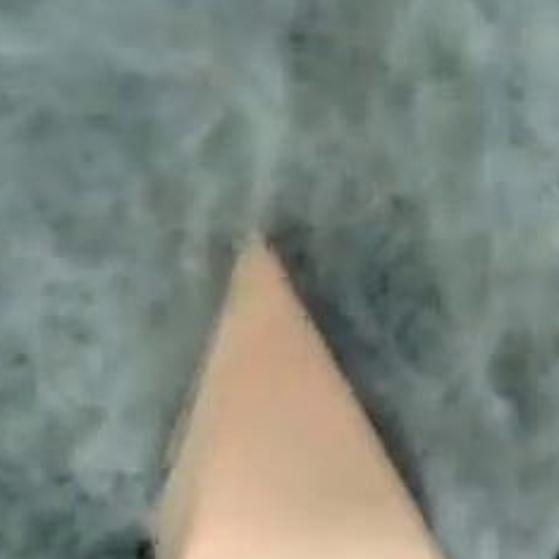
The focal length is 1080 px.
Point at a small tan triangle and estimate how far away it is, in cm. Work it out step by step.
Position in the image: (283, 490)
Opposite edges: (157, 523), (361, 412)
Apparent span = sqrt((361 - 157)^2 + (523 - 412)^2) = 232 px
True span ≈ 2.9 cm
Depth = focal length * true span / apparent span = 1080 * 2.9 / 232 = 13.5 cm
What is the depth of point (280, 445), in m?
0.124
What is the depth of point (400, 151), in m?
0.115
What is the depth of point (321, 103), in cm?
11.0
